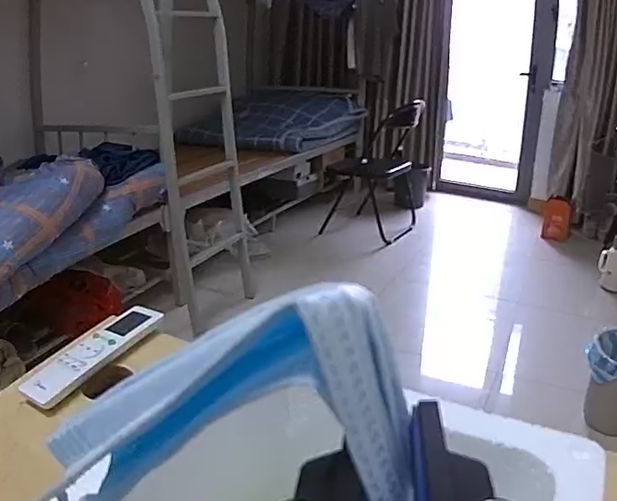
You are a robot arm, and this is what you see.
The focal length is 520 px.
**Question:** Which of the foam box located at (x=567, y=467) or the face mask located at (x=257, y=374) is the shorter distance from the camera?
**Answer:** The face mask

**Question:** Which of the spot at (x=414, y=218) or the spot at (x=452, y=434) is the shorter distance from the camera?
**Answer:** The spot at (x=452, y=434)

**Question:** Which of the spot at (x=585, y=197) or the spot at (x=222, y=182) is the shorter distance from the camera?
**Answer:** The spot at (x=222, y=182)

